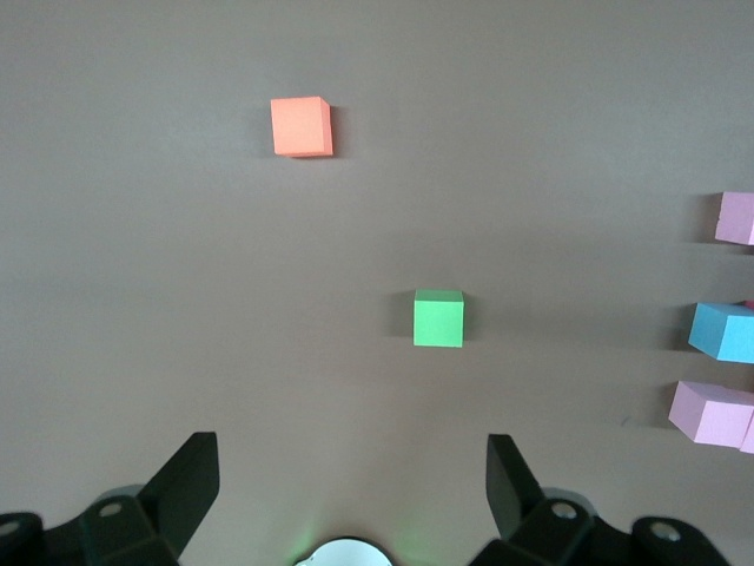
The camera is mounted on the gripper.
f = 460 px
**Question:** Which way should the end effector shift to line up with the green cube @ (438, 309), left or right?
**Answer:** With the gripper as reference, the green cube @ (438, 309) sits to the right.

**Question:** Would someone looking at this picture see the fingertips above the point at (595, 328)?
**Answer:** No.

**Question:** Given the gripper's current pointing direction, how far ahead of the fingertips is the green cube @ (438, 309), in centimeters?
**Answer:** Only counting the approach direction, the green cube @ (438, 309) is forward of the fingertip plane by 41.2 cm.

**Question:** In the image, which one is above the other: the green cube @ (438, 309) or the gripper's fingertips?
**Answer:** The green cube @ (438, 309) appears above the gripper's fingertips in the image.

